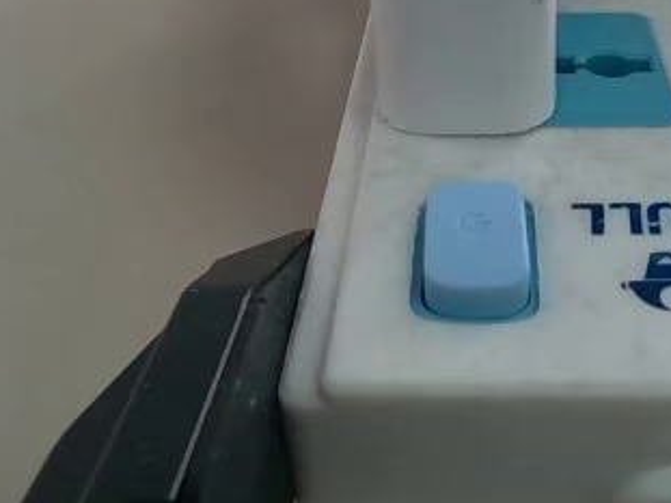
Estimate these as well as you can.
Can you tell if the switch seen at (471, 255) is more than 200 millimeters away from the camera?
no
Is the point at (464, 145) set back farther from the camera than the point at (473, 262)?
yes
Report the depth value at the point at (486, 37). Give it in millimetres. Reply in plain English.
The range from the camera to the point at (486, 37) is 98 millimeters.
